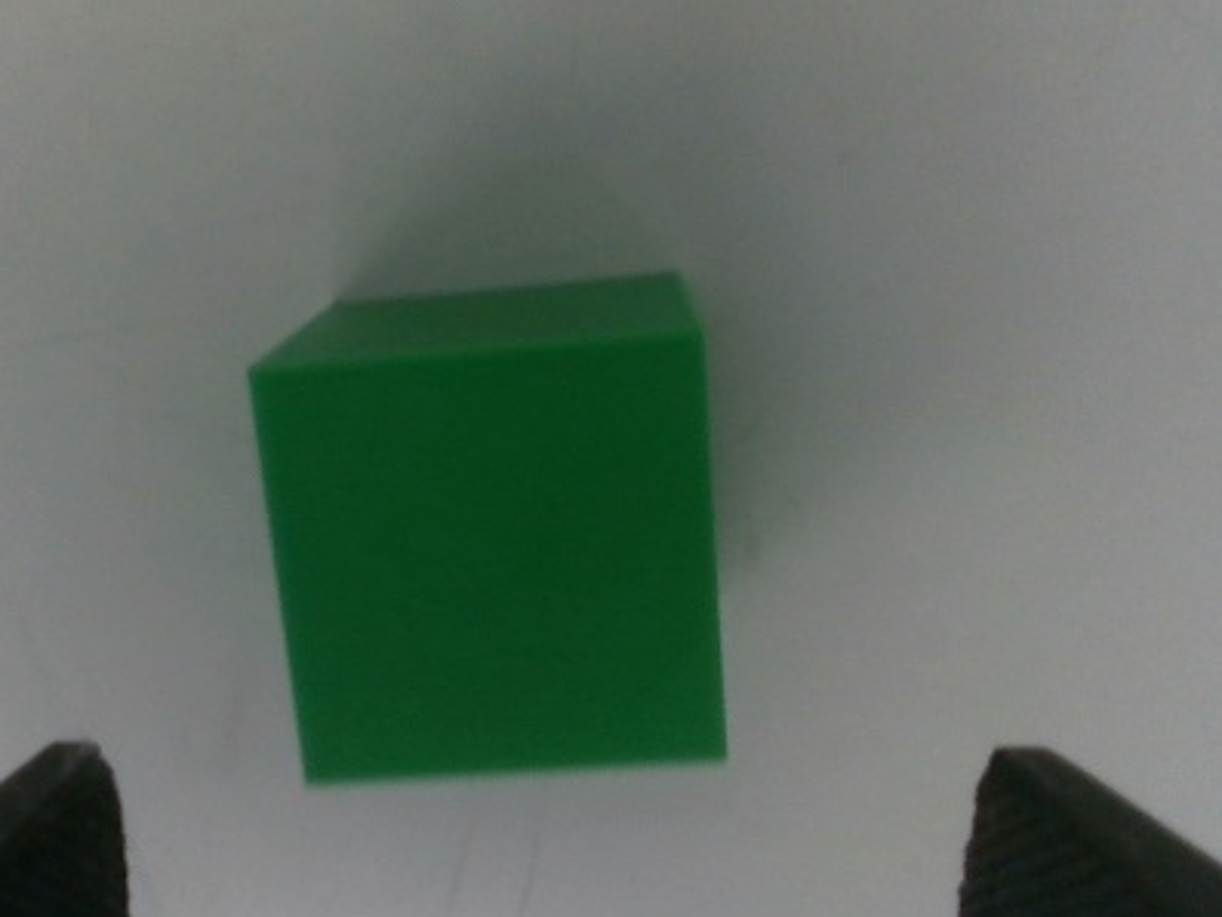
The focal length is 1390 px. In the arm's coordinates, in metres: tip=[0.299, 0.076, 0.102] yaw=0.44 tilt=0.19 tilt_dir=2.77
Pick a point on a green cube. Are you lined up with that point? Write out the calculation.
Green cube: at (484, 416)
Going straight down, the gripper lands at: (570, 705)
Error right in the image ≈ -0.008 m
Error up in the image ≈ 0.032 m
Image right, in the arm's axes = (cos(yaw), sin(yaw)) = (cos(0.44), sin(0.44)) = (0.905, 0.426)
Image up, in the arm's axes = (-sin(yaw), cos(yaw)) = (-0.426, 0.905)
Move = error right × image right + error up × image up = -0.008 × (0.905, 0.426) + 0.032 × (-0.426, 0.905) = (-0.021, 0.026) m
Target = tip + move = (0.299, 0.076) + (-0.021, 0.026) = (0.278, 0.102) m
Length of the move = √((-0.021)² + 0.026²) = 0.033 m
Lined up (within 0.02 m)? 0.033 ≥ 0.02, so no
